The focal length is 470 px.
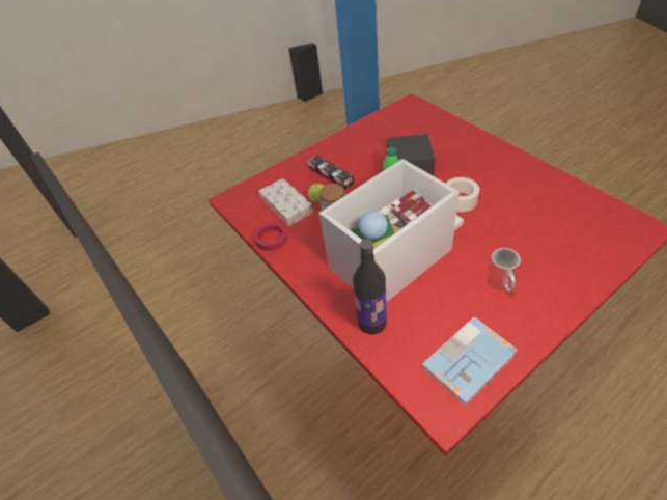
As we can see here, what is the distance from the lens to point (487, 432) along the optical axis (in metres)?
1.818

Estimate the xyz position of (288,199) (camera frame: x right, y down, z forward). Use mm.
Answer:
(-141, -162, 1506)

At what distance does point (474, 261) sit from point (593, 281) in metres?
0.311

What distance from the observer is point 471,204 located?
1427mm

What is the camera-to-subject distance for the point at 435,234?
1222 mm

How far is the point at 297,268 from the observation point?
1.357m

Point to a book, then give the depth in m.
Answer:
(469, 360), 1.083 m

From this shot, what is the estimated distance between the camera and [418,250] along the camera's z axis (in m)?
1.207

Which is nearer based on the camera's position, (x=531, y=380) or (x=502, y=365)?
(x=502, y=365)

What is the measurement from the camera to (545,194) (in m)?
1.454

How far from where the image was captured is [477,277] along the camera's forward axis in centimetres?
126.6

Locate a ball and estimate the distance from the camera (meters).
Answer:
(372, 224), 1.157 meters

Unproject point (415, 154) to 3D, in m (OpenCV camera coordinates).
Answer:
(0.272, -0.317, 1.529)

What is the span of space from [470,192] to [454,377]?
2.133 feet

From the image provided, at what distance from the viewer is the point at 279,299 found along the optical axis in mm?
2365

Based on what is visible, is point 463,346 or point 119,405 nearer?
point 463,346

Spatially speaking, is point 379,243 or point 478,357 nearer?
point 478,357

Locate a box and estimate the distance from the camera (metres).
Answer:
[410, 206], 1.233 metres

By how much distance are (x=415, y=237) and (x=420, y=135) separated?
0.578 meters

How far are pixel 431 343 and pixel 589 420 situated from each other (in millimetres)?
1102
